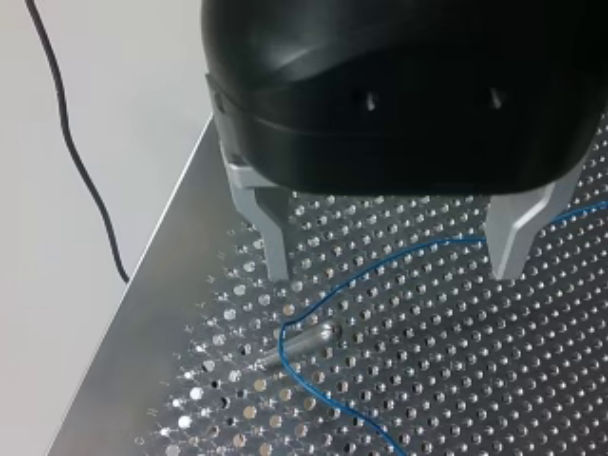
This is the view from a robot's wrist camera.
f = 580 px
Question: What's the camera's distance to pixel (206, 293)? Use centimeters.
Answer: ~43.3 cm

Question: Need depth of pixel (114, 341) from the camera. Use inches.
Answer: ~16.1 in

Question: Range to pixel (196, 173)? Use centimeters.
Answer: ~45.9 cm

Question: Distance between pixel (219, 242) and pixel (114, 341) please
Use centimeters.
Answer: ~10.2 cm

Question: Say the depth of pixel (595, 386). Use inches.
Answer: ~19.5 in

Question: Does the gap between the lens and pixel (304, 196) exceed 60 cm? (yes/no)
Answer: no

